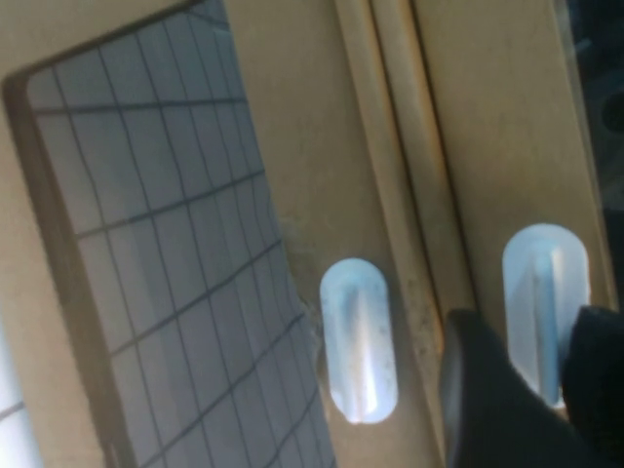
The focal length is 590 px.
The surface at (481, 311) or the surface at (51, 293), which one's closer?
The surface at (481, 311)

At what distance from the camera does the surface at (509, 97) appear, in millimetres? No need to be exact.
118 millimetres

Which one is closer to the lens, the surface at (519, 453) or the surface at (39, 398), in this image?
The surface at (519, 453)

